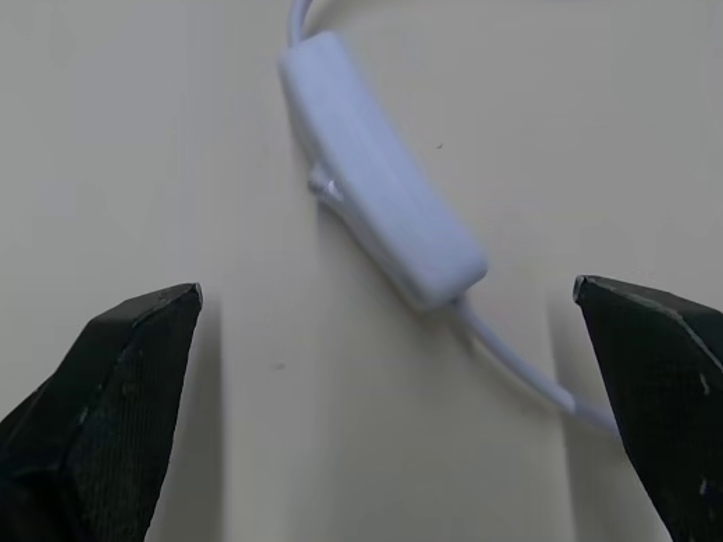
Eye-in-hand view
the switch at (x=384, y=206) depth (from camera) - 4 in
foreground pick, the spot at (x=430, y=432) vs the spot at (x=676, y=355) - The spot at (x=676, y=355)
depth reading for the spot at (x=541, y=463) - 5 in
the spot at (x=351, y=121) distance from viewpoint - 4 in
